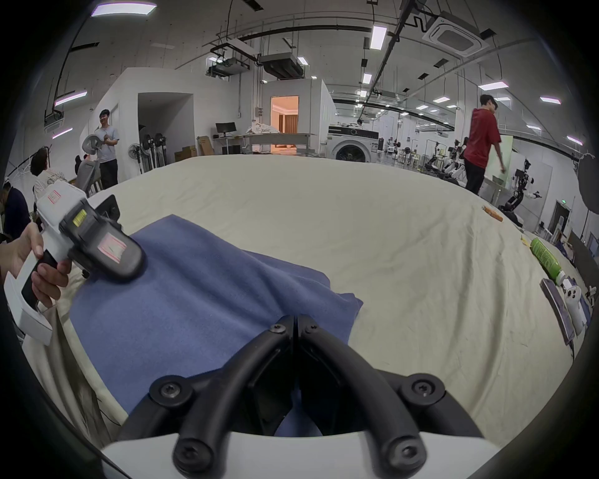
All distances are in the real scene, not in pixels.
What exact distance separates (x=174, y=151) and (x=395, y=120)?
28.774ft

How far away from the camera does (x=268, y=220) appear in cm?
25.6

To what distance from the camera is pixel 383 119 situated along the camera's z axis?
5986 mm

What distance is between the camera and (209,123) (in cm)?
451.4

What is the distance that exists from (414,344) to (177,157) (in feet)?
21.052

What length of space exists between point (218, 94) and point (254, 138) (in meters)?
4.960

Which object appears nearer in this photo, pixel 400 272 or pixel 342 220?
pixel 400 272

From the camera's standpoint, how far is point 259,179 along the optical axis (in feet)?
1.507

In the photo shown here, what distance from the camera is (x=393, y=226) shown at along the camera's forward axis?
0.254 meters

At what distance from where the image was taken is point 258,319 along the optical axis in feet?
0.357

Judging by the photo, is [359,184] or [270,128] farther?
[270,128]

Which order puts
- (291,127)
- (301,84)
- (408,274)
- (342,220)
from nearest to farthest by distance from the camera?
(408,274), (342,220), (301,84), (291,127)

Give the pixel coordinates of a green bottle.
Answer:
[544, 257]

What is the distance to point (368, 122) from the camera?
6260 millimetres

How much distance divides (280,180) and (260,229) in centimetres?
25.8

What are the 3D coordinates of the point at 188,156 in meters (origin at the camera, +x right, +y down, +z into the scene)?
(-3.371, -2.529, 4.288)

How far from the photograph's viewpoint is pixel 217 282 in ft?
0.392

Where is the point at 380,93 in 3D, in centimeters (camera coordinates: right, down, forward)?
(340.9, -617.1, 527.2)
